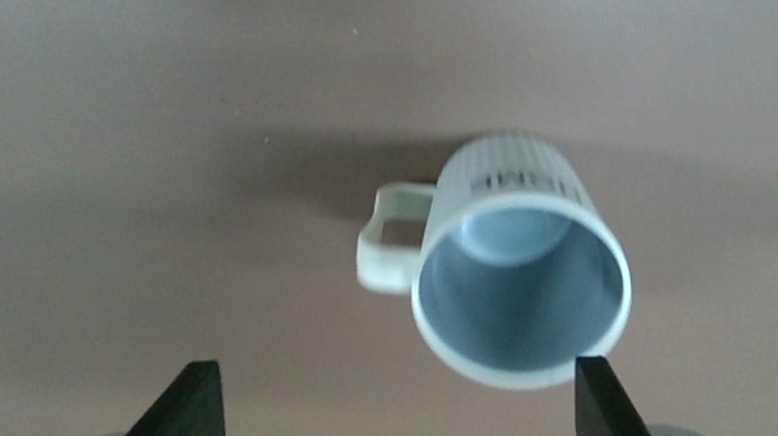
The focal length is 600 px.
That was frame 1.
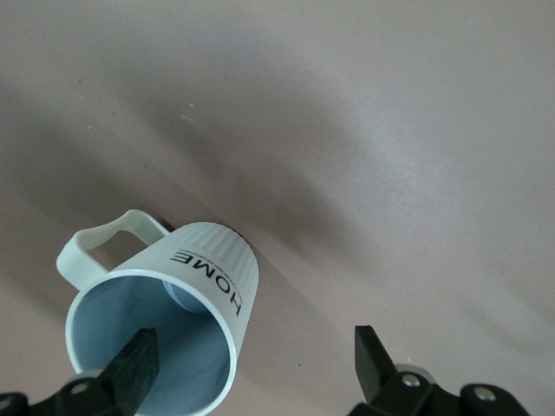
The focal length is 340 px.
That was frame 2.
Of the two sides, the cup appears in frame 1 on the right.
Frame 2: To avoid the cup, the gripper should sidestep right.
